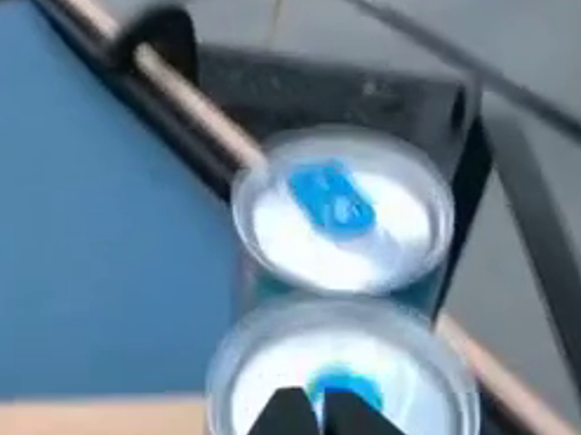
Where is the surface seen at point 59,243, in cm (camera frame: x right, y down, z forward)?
(-12.3, 1.4, 40.1)

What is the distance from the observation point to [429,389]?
14.5cm

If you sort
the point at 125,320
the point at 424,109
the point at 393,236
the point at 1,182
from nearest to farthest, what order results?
the point at 393,236
the point at 125,320
the point at 1,182
the point at 424,109

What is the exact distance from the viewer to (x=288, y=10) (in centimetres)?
222.3

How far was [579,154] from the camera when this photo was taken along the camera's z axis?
1784 mm

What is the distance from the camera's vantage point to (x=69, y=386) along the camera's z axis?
334mm

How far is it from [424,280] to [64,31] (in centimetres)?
44.1

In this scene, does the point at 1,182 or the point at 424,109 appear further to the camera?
the point at 424,109

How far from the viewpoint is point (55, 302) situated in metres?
0.370

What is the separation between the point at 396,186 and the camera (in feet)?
0.607

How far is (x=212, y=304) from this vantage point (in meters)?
0.370

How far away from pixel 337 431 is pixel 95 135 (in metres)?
0.410

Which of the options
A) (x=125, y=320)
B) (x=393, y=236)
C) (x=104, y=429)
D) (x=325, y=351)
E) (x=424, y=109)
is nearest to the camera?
(x=325, y=351)

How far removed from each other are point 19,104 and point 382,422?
1.480ft

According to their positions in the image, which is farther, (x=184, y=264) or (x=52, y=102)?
(x=52, y=102)

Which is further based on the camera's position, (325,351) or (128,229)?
(128,229)

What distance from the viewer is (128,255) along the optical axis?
395 millimetres

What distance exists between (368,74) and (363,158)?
0.796 meters

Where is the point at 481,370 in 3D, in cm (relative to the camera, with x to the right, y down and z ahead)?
(8.1, 6.5, 32.4)

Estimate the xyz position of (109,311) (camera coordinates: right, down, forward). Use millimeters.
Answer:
(-89, 46, 367)

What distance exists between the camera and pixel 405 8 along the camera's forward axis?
7.355 ft

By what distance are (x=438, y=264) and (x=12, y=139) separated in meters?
0.362

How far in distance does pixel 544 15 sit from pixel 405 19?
0.389 m
